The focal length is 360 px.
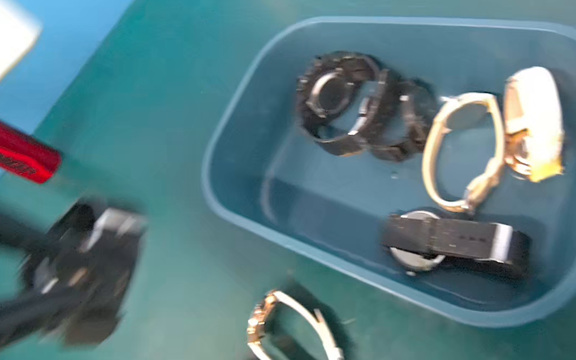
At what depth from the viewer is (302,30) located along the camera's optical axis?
0.296 m

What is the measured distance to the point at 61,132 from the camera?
0.541 metres

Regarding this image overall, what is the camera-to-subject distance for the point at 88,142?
0.495m

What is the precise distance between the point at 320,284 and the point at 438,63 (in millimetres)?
173

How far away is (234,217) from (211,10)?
35.3cm

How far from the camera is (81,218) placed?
0.597 ft

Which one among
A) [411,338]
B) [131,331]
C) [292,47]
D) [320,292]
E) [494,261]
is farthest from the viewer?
[131,331]

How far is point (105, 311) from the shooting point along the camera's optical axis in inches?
7.38

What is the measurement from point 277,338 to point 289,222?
84 millimetres

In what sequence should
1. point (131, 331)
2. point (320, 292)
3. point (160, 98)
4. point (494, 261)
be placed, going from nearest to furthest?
point (494, 261) < point (320, 292) < point (131, 331) < point (160, 98)

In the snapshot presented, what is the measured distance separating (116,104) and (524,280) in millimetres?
497

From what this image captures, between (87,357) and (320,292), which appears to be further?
(87,357)

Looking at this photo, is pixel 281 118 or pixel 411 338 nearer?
pixel 411 338

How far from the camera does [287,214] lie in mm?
301

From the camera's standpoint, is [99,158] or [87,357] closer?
[87,357]

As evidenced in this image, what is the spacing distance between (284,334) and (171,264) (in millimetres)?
133

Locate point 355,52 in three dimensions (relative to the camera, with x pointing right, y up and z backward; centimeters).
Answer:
(5.5, 9.5, -29.4)

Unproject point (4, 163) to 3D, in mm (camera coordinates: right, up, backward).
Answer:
(-342, 17, -477)

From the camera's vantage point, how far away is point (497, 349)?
0.644 feet

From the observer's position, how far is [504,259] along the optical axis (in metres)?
0.191

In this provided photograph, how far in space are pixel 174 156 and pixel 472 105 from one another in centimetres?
29.5

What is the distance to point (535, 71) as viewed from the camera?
194 millimetres

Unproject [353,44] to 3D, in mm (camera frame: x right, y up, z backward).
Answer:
(53, 99, -288)
